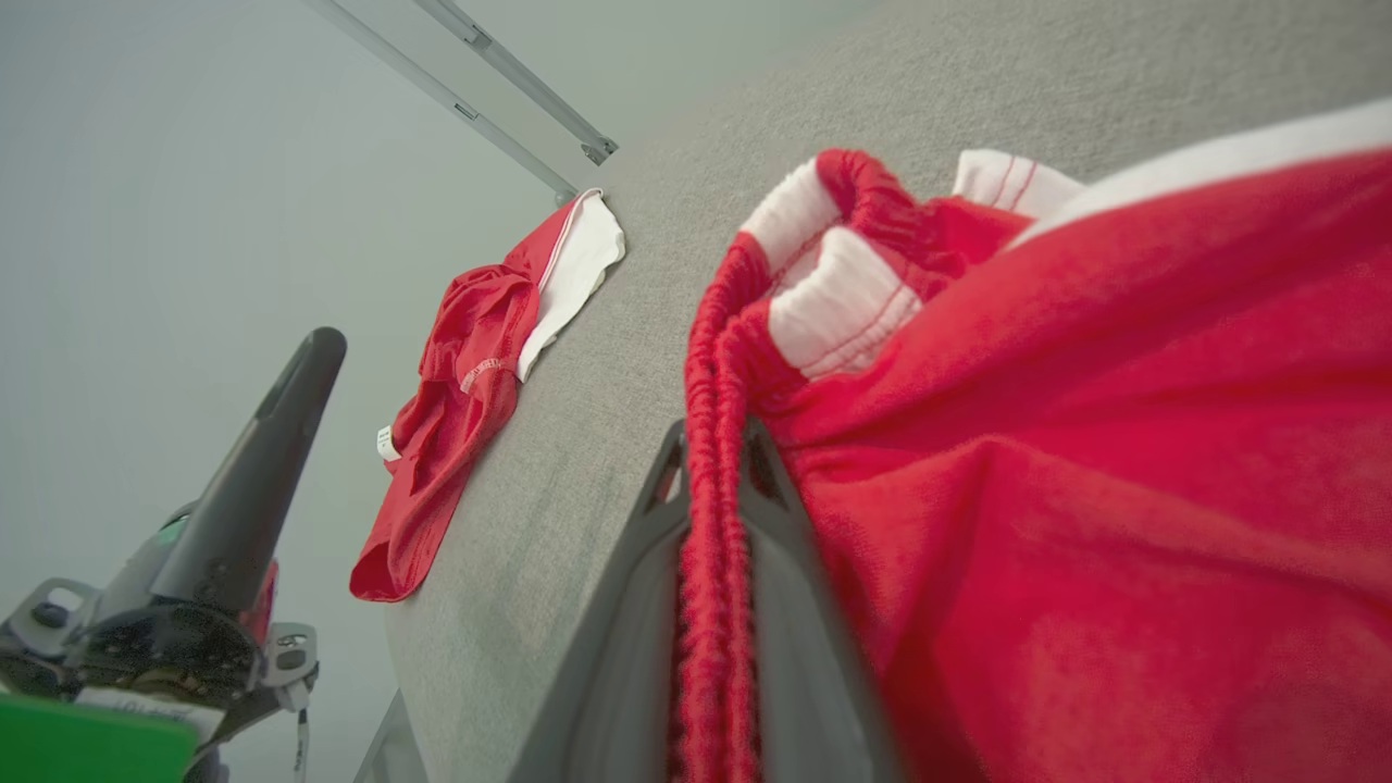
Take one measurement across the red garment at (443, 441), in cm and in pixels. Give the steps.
Real size ≈ 32.2 cm
Opposite edges: (380, 601), (524, 239)
Apparent size = √((524 - 380)² + (601 - 239)²) = 390 px
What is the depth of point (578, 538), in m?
0.23
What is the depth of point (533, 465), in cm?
29.2
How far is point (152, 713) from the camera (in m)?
0.13
